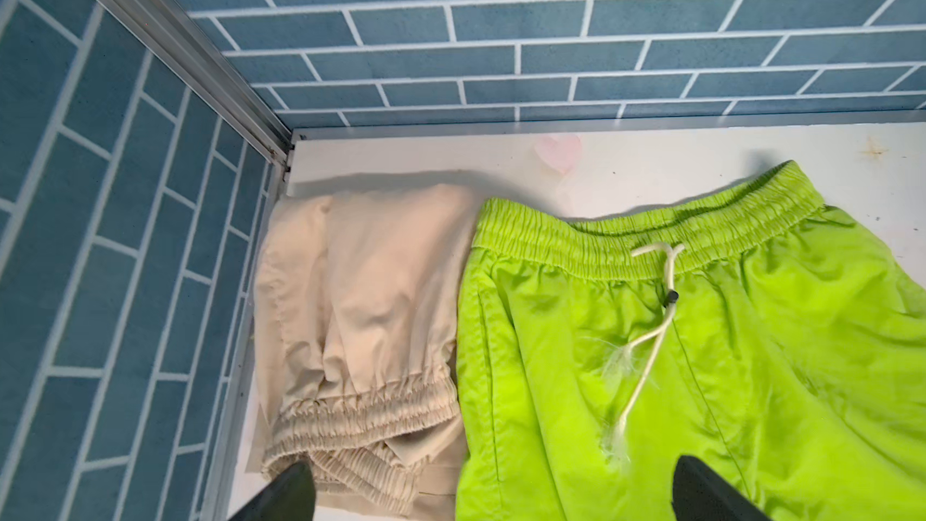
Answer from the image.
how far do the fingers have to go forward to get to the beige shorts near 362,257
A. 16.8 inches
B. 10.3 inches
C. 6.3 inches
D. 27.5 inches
B
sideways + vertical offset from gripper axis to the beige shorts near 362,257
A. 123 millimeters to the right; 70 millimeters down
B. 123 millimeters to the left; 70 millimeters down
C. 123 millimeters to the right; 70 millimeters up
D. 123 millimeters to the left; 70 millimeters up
B
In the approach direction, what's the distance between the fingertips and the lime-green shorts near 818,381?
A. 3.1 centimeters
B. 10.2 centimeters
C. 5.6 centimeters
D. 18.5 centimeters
D
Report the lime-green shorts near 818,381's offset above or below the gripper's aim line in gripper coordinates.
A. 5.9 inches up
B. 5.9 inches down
B
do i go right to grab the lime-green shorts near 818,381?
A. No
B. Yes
B
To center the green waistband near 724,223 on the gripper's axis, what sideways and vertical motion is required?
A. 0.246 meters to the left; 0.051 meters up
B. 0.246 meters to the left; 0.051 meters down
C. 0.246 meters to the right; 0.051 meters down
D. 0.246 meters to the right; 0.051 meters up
C
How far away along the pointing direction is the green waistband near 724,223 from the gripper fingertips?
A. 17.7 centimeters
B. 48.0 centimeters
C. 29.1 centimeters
C
